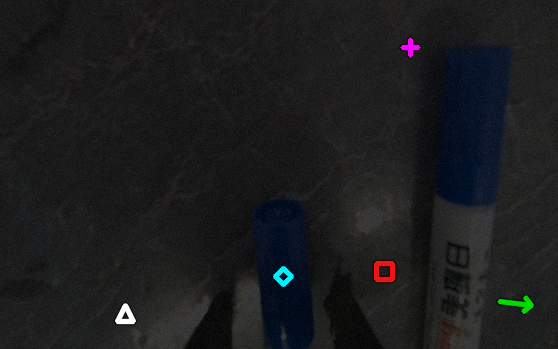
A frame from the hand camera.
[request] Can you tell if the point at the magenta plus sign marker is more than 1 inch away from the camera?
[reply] yes
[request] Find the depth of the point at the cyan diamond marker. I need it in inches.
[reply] ~3.4 inches
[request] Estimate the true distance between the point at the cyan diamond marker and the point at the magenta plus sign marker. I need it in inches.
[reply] ~2.4 inches
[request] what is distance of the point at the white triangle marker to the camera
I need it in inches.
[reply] ~4.0 inches
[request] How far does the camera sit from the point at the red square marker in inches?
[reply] ~4.0 inches
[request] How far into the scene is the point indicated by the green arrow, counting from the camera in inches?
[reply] ~4.3 inches
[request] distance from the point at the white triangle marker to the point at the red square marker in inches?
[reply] ~2.9 inches
